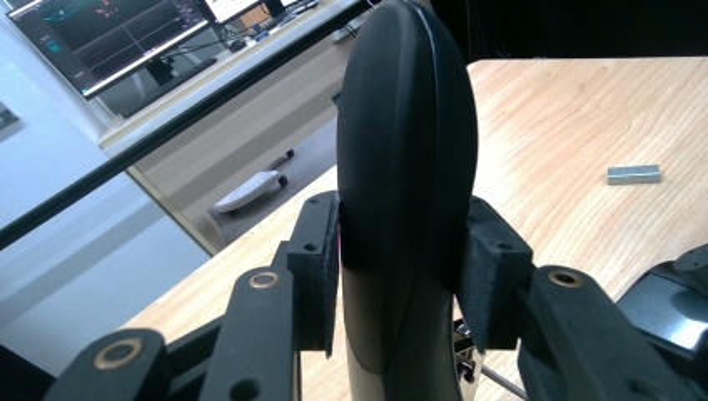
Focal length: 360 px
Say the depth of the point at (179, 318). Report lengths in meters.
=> 0.472
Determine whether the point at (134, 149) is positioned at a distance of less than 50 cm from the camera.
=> no
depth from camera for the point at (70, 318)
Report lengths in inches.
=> 51.2
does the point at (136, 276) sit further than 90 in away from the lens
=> no
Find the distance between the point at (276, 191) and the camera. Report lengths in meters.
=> 2.069
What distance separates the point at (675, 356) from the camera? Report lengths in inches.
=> 7.9
